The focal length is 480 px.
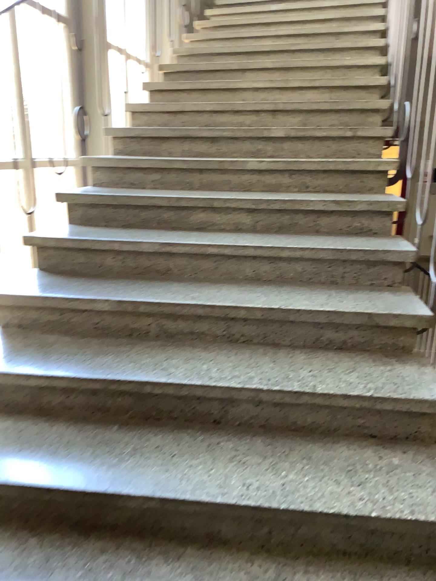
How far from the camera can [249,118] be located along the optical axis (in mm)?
2881

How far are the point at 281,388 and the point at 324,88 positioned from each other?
7.36 ft

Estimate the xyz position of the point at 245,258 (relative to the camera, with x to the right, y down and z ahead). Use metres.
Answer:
(0.12, -0.10, 1.98)

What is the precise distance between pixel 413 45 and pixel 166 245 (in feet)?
4.54

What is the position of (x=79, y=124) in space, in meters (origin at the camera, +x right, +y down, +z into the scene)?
(-0.74, -0.86, 2.60)

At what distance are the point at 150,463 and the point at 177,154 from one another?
1762 mm

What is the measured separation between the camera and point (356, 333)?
1.66 meters

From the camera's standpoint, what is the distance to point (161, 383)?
58.1 inches

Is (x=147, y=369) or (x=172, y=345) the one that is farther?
(x=172, y=345)

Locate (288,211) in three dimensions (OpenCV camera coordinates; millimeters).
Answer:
(322, -330, 2182)

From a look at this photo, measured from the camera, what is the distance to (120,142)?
278 cm

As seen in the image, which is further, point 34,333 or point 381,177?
point 381,177

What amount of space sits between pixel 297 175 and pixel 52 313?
4.61 ft

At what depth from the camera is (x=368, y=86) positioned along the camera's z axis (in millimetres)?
2934

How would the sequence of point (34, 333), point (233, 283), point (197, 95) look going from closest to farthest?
point (34, 333) < point (233, 283) < point (197, 95)

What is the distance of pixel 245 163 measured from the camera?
2533mm

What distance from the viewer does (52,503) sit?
4.11ft

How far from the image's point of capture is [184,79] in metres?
3.38

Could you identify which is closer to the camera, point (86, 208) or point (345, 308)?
point (345, 308)

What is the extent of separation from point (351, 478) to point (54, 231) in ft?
5.43

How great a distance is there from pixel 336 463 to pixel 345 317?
0.51 meters

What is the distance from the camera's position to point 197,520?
1229 mm

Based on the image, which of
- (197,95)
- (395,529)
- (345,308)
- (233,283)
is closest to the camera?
(395,529)
